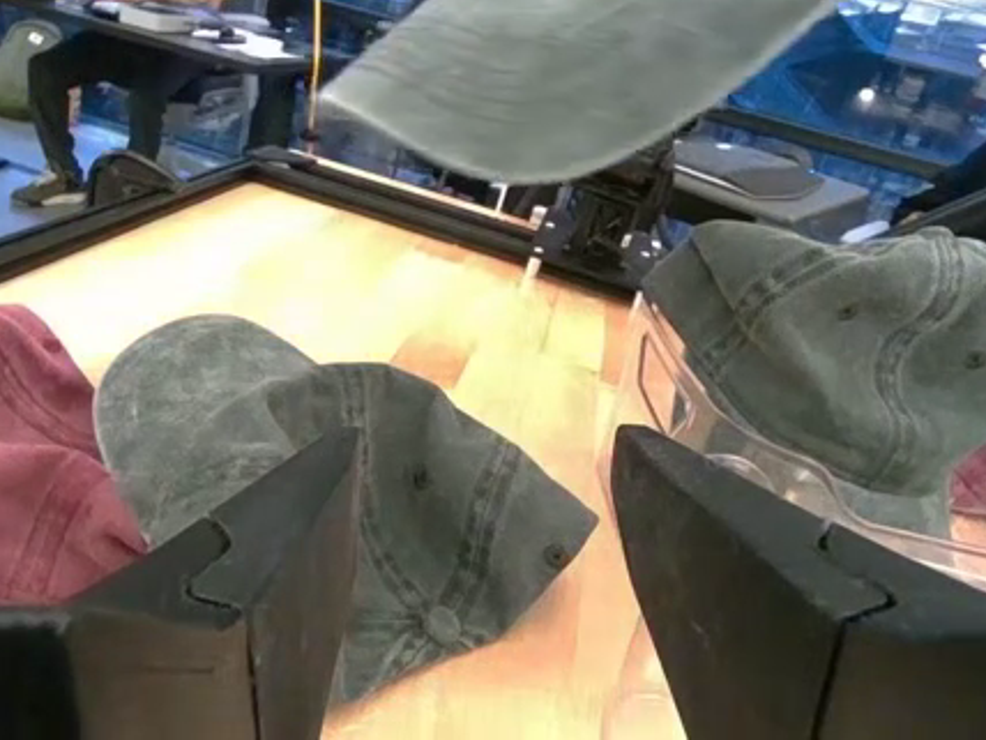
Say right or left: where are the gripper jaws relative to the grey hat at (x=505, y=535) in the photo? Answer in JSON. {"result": "left"}
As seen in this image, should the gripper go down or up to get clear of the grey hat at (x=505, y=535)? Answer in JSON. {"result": "up"}
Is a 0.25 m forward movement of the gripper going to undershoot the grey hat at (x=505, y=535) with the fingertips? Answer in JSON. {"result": false}
